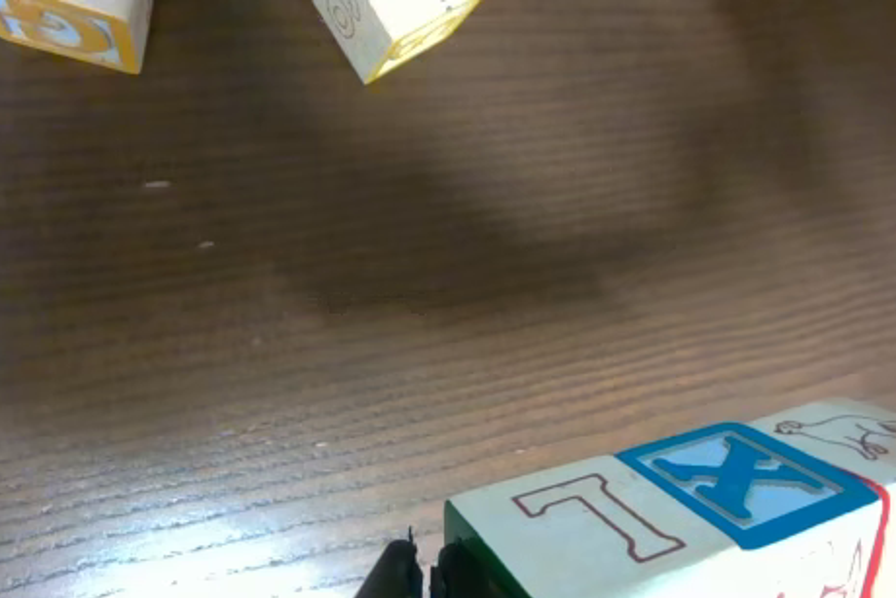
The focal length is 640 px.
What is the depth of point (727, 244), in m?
0.211
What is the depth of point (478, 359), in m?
0.181
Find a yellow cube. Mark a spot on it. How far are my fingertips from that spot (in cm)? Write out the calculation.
Where the fingertips would meet: at (424, 575), depth ≈ 9.5 cm
Yellow cube: at (96, 30), depth ≈ 12.8 cm
Ahead = object depth - fingertip depth = 12.8 - 9.5 = 3.3 cm
Right of the fingertips ≈ -6.7 cm
Down from the fingertips ≈ -10.0 cm
Distance = √(ahead² + right² + down²) = √(3.3² + (-6.7)² + (-10.0)²) = 12.5 cm
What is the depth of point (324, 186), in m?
0.164
